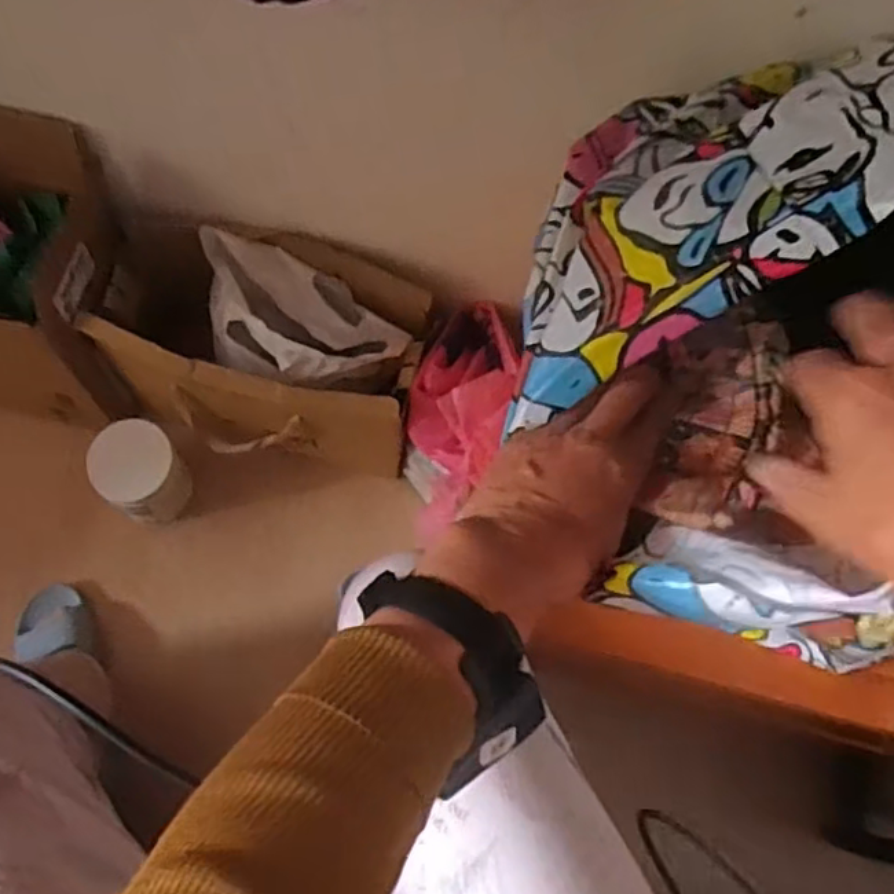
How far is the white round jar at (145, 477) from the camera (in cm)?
99.4
